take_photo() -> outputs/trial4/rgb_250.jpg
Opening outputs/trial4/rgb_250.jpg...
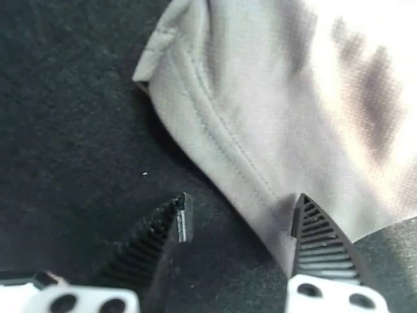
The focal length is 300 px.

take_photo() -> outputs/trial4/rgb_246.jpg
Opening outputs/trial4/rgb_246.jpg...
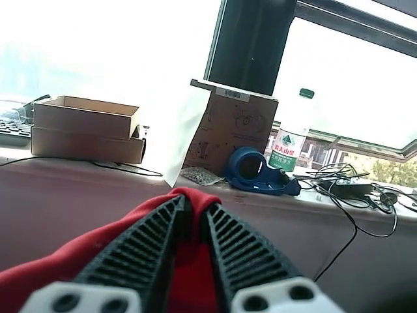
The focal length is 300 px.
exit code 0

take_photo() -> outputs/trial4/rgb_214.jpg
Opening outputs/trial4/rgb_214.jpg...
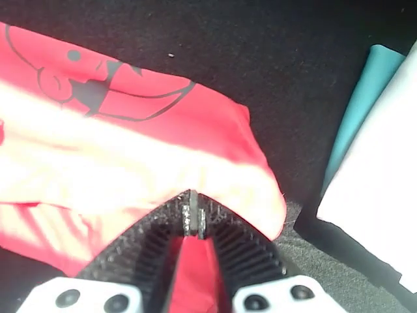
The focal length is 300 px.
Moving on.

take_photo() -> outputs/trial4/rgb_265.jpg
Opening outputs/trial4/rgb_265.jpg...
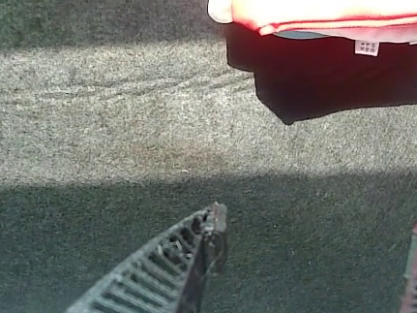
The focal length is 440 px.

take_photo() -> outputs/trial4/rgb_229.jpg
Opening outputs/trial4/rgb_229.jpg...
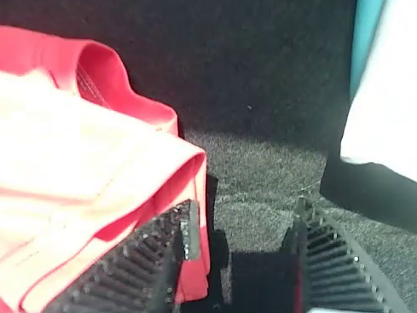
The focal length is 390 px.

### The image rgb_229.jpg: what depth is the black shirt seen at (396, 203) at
7.8 in

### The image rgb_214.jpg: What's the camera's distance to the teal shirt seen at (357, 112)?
9.1 in

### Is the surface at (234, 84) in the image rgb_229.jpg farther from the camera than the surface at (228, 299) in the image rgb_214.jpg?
yes

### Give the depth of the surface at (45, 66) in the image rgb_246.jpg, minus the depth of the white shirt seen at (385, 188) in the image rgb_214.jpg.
22.9 in

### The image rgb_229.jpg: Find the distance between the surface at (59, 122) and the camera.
7.3 in

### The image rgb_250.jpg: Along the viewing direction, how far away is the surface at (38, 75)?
5.0 in

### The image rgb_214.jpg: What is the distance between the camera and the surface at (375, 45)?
9.2 in

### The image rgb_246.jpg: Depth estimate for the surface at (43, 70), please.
30.5 in

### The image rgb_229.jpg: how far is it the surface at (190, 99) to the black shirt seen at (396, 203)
4.6 in

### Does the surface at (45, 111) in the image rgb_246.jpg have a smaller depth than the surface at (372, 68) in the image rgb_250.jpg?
no

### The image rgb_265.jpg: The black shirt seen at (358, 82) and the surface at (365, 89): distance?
0.3 in

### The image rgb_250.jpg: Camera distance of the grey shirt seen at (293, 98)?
5.0 in

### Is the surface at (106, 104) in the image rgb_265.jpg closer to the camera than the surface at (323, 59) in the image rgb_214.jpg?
no

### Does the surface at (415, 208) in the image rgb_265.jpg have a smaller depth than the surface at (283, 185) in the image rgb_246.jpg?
yes

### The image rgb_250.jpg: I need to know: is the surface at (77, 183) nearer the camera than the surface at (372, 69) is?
no

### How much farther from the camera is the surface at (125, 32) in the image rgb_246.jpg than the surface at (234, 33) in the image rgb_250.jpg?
25.9 in

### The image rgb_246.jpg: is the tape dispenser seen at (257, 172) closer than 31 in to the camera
yes

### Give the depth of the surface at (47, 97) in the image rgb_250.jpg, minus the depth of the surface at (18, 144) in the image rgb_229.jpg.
-2.2 in

